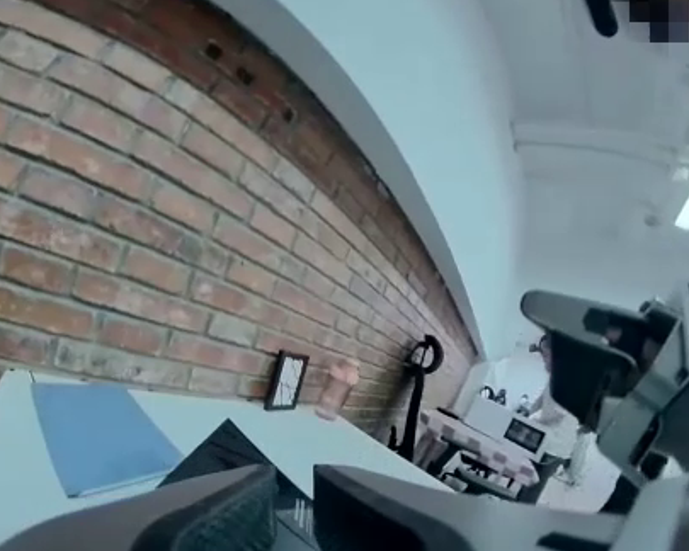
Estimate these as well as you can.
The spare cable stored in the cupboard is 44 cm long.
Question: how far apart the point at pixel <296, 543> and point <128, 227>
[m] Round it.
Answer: 0.46

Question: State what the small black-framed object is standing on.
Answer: The white tabletop

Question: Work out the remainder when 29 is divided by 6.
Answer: 5

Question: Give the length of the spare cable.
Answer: 44 cm

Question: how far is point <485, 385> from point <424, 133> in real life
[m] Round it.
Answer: 2.65

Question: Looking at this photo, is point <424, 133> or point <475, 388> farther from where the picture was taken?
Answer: point <475, 388>

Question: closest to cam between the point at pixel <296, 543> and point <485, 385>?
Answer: point at pixel <296, 543>

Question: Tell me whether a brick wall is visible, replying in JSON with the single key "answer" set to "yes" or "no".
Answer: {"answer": "yes"}

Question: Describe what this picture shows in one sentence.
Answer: A wide-angle view from a robot's gripper shows a white tabletop with a few items on it beside a brick wall, with another robot arm and a cluttered room in the background.

